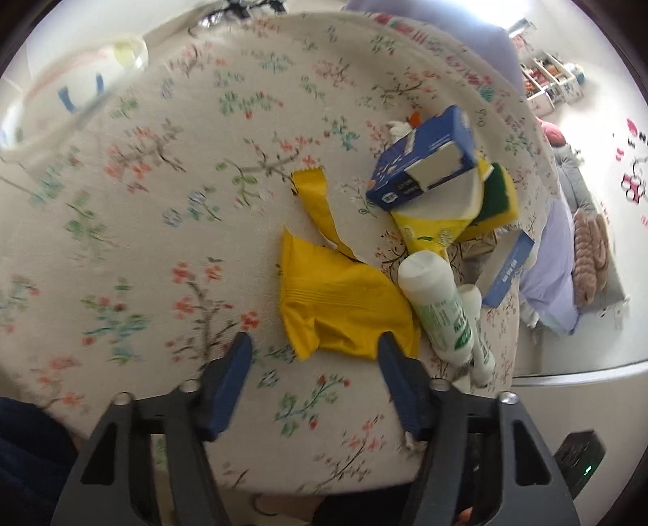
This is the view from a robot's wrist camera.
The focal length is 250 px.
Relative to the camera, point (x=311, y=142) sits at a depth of 0.18 m.
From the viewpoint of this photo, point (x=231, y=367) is 0.08 m away.
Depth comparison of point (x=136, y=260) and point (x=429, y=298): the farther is point (x=429, y=298).
